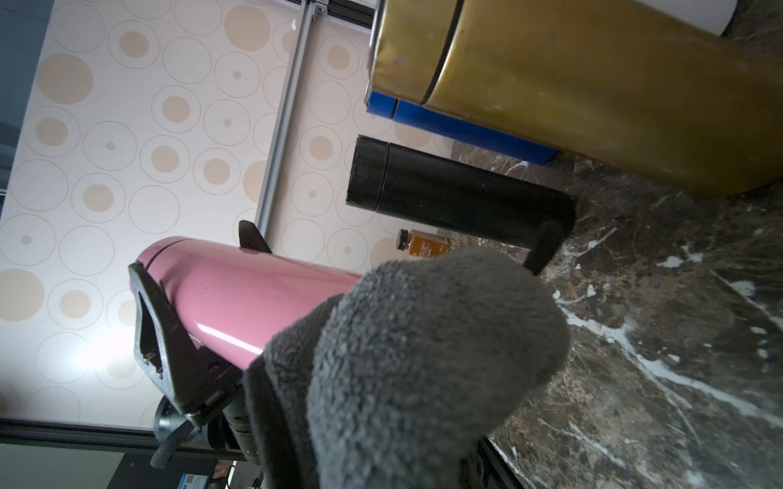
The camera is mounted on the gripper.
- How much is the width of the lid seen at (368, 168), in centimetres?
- About 2.8 cm.
